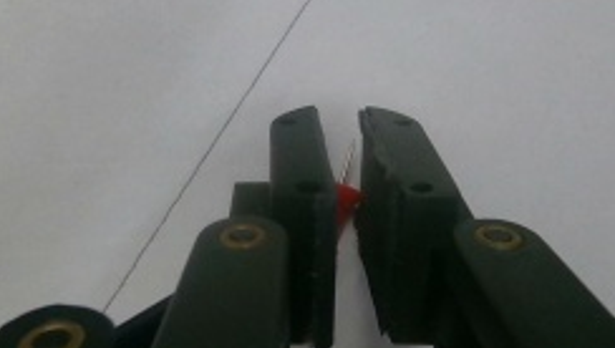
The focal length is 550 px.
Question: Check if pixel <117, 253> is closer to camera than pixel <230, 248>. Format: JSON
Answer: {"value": false}

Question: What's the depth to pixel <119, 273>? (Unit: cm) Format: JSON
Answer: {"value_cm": 10.4}

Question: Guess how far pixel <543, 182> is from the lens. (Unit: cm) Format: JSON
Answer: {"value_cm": 11.6}

